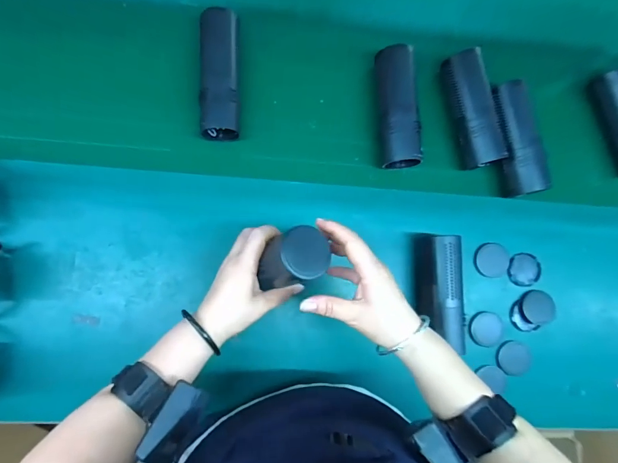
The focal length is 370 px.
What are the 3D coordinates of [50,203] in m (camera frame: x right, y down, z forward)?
(-0.355, -0.039, 0.483)

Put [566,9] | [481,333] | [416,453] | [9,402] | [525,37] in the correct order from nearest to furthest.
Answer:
[416,453] → [9,402] → [481,333] → [566,9] → [525,37]

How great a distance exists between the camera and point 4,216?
1.549 feet

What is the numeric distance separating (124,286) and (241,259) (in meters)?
0.21

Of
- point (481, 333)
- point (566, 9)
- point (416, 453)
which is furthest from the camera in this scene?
point (566, 9)

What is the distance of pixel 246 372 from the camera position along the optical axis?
1.689 feet

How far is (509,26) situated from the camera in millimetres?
1610

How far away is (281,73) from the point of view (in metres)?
0.56

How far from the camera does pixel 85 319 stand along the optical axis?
1.547 feet

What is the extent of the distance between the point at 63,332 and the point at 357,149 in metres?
0.49

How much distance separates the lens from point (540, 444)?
0.31m

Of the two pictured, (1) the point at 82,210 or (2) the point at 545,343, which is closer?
(1) the point at 82,210

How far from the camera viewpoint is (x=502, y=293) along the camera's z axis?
591mm

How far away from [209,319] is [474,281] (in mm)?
404

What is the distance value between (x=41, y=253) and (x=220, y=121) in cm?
30.1

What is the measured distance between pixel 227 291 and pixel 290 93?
0.33 m

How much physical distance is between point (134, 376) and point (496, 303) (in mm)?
515

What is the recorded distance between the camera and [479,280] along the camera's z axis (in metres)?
0.58

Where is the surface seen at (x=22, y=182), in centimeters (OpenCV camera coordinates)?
(-39.2, -6.8, 48.0)

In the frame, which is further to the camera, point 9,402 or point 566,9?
point 566,9

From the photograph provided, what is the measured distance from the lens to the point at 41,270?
0.47 meters

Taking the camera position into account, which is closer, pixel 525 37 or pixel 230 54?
pixel 230 54

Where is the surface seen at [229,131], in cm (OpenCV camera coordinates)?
(-11.1, -13.6, 51.5)
